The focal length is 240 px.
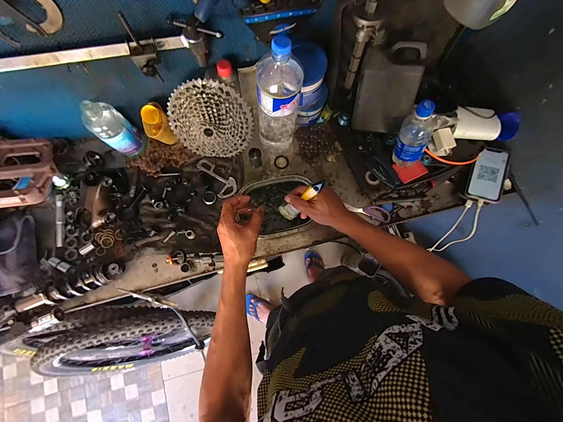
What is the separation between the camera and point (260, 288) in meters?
1.383

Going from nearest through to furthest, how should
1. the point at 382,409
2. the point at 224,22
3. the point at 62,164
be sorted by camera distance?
the point at 382,409 < the point at 224,22 < the point at 62,164

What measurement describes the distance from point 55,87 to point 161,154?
0.744 feet

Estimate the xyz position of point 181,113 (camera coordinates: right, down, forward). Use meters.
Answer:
(-0.231, -0.225, 0.553)

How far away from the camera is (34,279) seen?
538 millimetres

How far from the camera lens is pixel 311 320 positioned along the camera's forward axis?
409mm

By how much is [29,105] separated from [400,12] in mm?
810

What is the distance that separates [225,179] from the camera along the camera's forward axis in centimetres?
63.8

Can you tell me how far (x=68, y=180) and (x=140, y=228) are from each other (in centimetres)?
22.0

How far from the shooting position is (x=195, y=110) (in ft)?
1.765

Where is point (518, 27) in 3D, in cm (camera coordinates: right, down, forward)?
(57.5, -44.6, 58.3)

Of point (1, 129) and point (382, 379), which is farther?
point (1, 129)

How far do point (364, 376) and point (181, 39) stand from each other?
1.894ft

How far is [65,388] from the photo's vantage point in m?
1.244

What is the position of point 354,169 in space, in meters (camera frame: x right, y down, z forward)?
(0.193, -0.110, 0.637)

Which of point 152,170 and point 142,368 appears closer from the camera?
point 152,170

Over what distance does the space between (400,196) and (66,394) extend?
6.028 ft

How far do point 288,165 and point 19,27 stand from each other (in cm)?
53.1

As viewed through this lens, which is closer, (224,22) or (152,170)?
(224,22)

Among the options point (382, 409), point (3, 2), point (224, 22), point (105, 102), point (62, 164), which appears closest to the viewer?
point (382, 409)

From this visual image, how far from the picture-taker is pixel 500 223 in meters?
0.682

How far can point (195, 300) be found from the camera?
4.478 ft

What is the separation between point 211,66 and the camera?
0.523 meters
